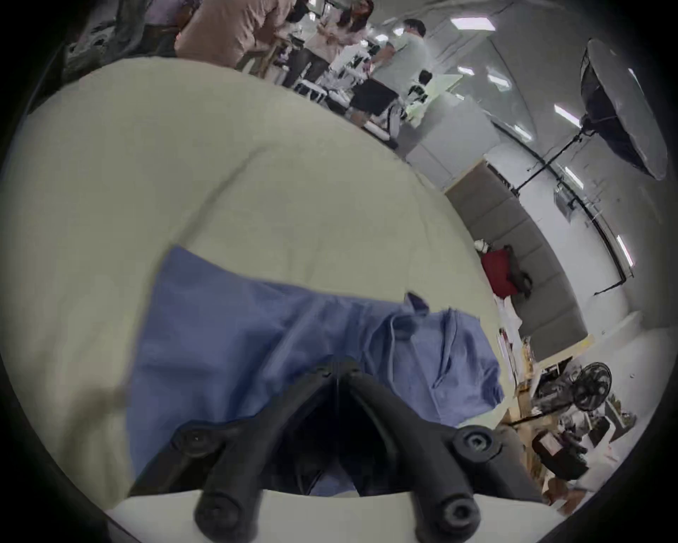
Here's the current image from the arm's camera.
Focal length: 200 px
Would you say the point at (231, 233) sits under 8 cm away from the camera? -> No
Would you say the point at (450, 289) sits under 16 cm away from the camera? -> No
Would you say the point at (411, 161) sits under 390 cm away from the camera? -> Yes
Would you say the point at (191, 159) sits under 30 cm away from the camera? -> Yes
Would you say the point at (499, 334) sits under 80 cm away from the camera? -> Yes
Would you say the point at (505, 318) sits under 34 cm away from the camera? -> No
